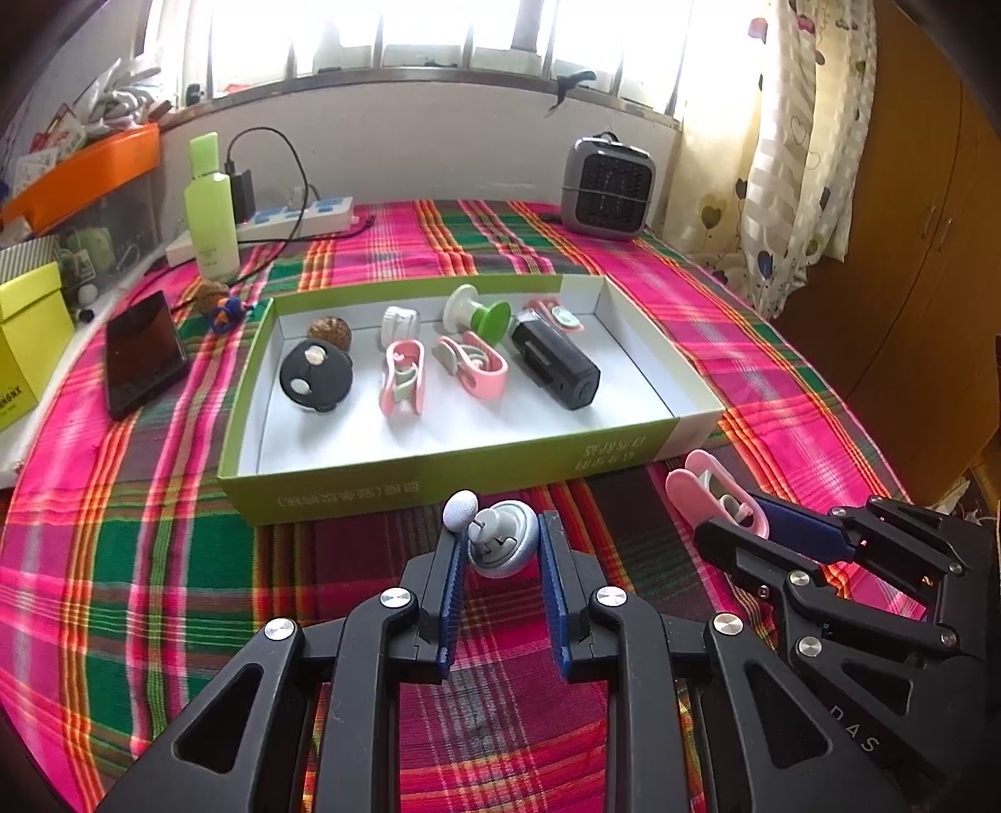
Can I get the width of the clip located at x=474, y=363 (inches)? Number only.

1.1

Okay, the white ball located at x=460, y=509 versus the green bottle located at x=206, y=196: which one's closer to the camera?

white ball

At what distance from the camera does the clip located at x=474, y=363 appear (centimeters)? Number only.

20.9

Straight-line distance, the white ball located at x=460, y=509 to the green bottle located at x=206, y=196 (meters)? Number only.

0.367

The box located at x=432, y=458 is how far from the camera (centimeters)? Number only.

14.1

